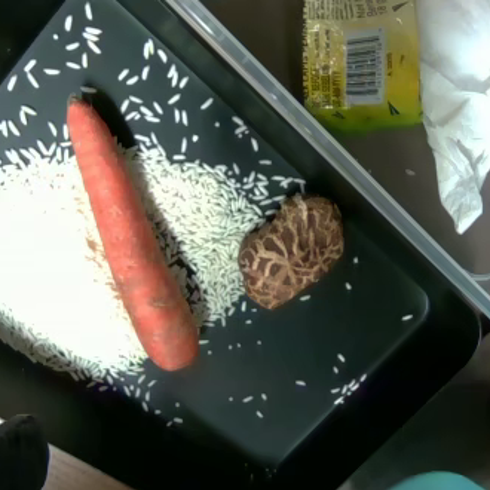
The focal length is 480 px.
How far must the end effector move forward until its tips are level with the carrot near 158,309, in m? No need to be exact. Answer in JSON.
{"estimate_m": 0.13}

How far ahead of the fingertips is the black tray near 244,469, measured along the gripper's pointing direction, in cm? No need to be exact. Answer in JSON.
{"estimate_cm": 15}

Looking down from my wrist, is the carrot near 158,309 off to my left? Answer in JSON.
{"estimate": true}

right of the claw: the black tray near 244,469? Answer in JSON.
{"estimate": false}

